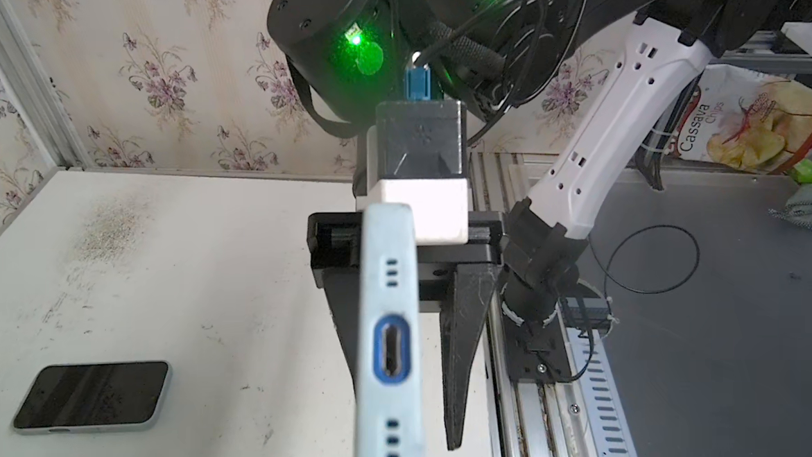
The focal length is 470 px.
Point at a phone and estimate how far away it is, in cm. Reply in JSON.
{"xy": [80, 397], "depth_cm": 50.6}
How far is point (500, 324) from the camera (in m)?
0.580
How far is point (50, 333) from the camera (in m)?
0.574
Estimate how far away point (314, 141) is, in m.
0.835
